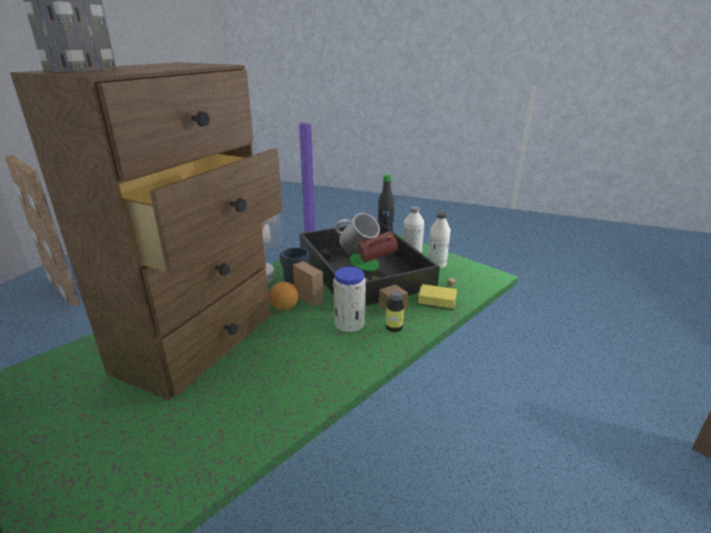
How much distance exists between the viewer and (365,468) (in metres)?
1.719

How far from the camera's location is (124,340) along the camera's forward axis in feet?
2.956

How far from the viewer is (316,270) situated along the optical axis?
48.47 inches

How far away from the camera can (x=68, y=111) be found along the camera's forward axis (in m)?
0.690

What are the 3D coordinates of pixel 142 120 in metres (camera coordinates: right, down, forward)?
(-0.343, -0.235, 0.721)

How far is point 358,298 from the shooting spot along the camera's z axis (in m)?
1.098

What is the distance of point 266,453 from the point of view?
81.1 centimetres

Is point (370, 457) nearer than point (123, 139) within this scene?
No

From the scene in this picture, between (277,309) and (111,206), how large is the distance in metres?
0.573

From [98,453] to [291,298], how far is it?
21.73 inches

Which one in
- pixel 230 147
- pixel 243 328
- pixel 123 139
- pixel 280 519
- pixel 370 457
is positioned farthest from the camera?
pixel 370 457

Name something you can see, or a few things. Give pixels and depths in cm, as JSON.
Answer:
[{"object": "bottle", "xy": [414, 228], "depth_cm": 150.1}, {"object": "mug", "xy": [377, 247], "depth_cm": 135.5}, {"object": "sponge", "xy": [437, 297], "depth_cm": 123.5}]

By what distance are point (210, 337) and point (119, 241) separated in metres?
0.304

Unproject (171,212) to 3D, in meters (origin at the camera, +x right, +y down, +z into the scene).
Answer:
(-0.301, -0.088, 0.734)

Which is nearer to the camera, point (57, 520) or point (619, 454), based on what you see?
point (57, 520)

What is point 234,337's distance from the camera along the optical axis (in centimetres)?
106.5

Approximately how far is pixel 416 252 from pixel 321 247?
0.354 meters

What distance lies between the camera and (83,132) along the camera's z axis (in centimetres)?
69.6
